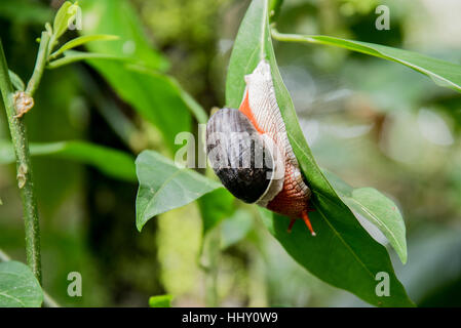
the dark brown shell near column 238, row 155 width (real): 2.3cm
the dark brown shell near column 238, row 155 len: 4.0cm
distance from camera to the dark brown shell near column 238, row 155: 28.5cm
